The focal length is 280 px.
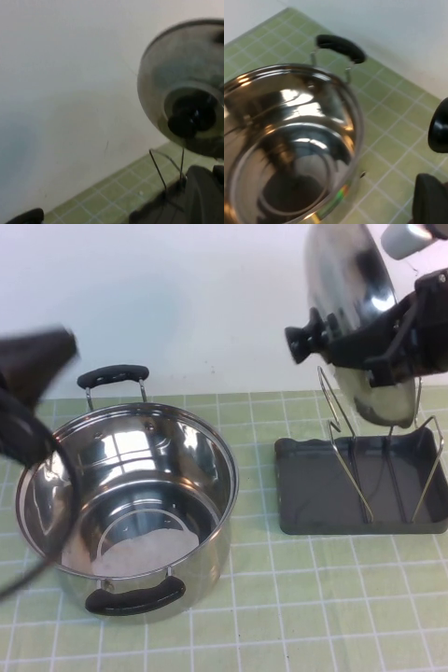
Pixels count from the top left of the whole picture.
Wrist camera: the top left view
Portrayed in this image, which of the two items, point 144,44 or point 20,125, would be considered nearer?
point 20,125

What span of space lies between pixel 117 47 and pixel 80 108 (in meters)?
0.120

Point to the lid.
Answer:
[192, 70]

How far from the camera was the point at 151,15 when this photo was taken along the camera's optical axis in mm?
505

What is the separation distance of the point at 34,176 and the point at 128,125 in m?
0.227

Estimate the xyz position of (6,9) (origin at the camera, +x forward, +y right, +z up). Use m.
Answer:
(0.328, -0.124, 0.120)

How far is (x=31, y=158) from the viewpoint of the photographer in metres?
0.442

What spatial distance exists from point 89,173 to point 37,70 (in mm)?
264

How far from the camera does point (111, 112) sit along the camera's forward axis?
53.8 cm

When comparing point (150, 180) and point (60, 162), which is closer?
point (60, 162)

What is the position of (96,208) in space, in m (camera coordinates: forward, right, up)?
(0.574, -0.033, -0.197)

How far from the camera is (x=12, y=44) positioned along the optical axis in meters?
0.348

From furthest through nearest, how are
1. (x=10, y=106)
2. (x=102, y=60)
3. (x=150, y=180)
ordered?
(x=150, y=180) > (x=102, y=60) > (x=10, y=106)

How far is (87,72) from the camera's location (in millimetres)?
454

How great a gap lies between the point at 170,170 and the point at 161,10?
1.230ft

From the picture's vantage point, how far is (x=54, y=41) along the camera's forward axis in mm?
390

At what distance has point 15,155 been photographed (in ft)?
1.370

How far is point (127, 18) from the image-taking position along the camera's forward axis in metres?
0.468
